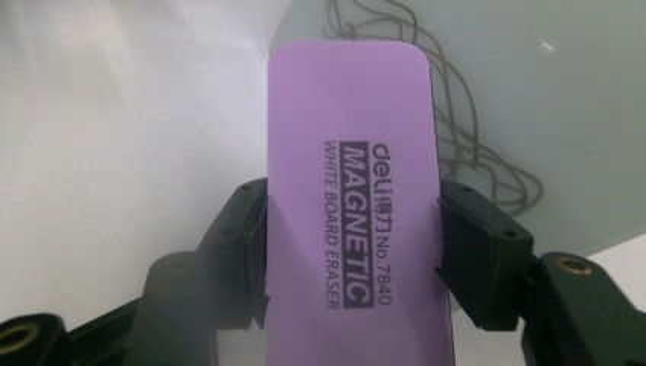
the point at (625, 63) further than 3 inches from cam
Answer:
yes
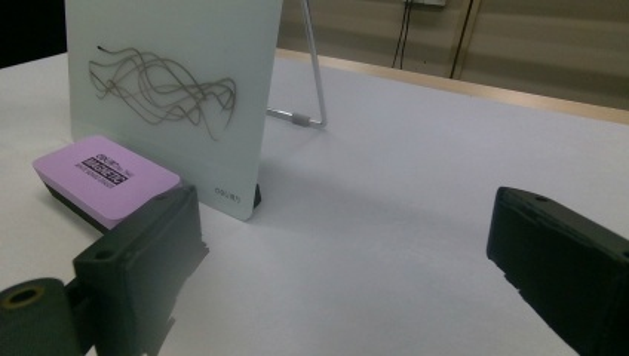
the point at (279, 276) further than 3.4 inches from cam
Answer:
yes
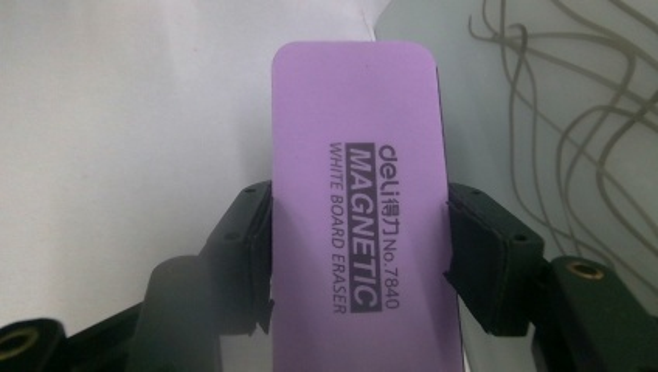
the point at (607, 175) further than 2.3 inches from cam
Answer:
yes
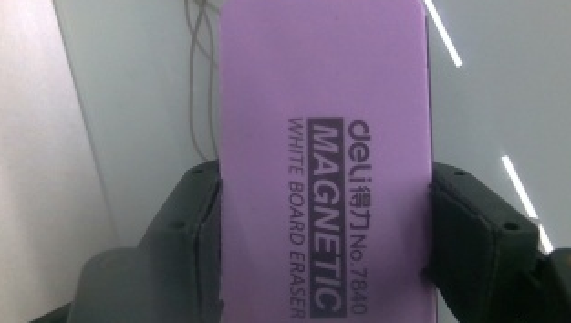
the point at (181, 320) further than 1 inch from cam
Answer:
yes
